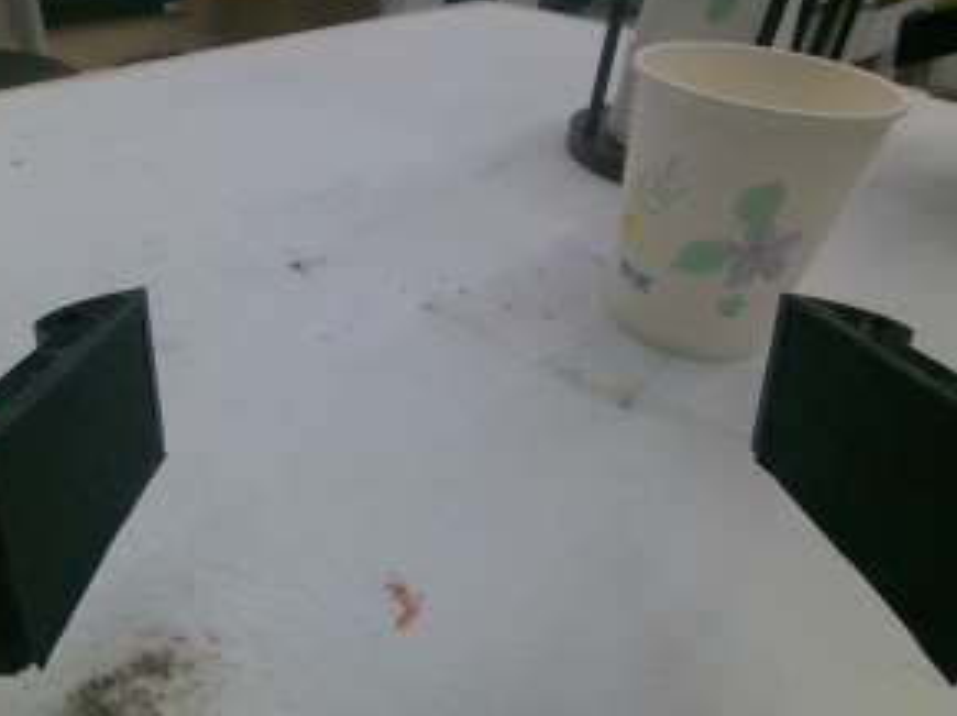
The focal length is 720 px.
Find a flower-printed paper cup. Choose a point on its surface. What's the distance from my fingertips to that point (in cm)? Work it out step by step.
Where the fingertips would meet: pixel (453, 367), depth ≈ 11.4 cm
Flower-printed paper cup: pixel (740, 199), depth ≈ 18.8 cm
Forward = object depth − fingertip depth = 18.8 − 11.4 = 7.4 cm
Right of the fingertips ≈ 8.2 cm
Down from the fingertips ≈ -3.9 cm
Total distance = √(forward² + right² + down²) = √(7.4² + 8.2² + (-3.9)²) = 11.7 cm
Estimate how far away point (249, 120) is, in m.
0.378
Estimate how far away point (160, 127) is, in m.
0.361
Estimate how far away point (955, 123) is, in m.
0.463
